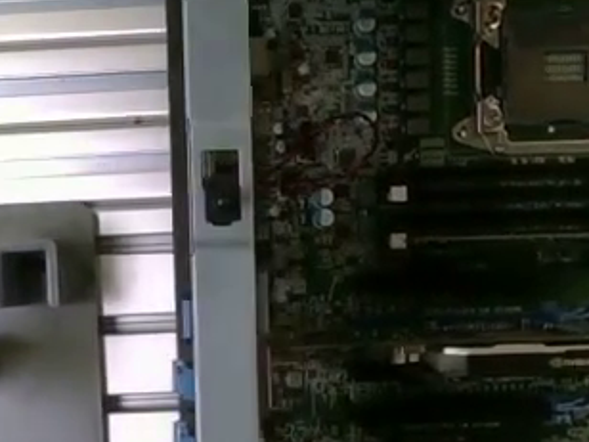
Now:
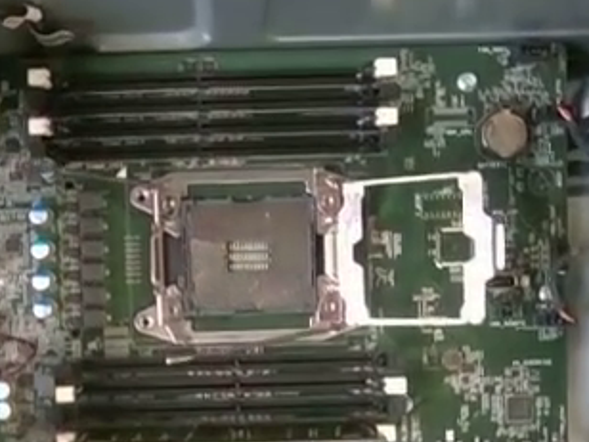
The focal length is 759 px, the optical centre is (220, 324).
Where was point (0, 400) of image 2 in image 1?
[323, 207]
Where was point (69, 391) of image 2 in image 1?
[403, 190]
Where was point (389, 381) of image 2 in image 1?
out of view
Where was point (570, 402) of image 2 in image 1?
out of view
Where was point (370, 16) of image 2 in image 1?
out of view
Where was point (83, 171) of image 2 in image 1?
out of view
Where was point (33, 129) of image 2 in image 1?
out of view
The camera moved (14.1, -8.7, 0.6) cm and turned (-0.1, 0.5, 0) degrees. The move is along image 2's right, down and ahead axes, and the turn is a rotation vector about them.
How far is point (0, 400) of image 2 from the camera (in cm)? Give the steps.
Match in image 1: (323, 207)
Lens distortion: small
Without the rotation = (323, 207) rotated by (0.1, -0.5, 0) degrees = (316, 206)
Disparity in x = 316 - 0 = 316 px
Pixels from centre = 316 - 220 = 96 px
Depth = (focal length × move right - pixels from centre × move ahead) / disparity = (759 × 14.1 - 96 × 0.6) / 316 = (10701.9 - 57.6) / 316 = 10644.3 / 316 = 33.7 cm
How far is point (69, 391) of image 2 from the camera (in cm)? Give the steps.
Match in image 1: (403, 190)
Lens distortion: small
Without the rotation = (403, 190) rotated by (0.1, -0.5, 0) degrees = (396, 189)
Disparity in x = 396 - 69 = 327 px
Pixels from centre = 396 - 220 = 176 px
Depth = (focal length × move right - pixels from centre × move ahead) / disparity = (759 × 14.1 - 176 × 0.6) / 327 = (10701.9 - 105.6) / 327 = 10596.3 / 327 = 32.4 cm
